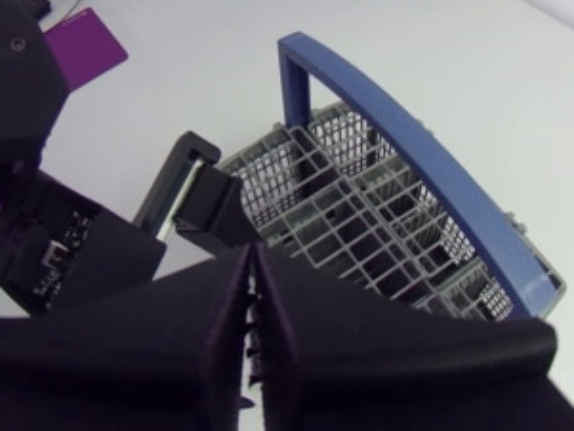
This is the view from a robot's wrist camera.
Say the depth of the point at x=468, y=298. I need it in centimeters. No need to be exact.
Roughly 24 centimeters.
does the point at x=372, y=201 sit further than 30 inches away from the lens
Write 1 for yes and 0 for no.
0
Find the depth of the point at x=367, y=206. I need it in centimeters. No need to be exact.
Roughly 28 centimeters.
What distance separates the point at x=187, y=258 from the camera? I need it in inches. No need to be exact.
Roughly 16 inches.
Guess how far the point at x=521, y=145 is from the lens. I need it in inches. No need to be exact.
Roughly 17 inches.
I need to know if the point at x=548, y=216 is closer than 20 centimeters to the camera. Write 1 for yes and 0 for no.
0
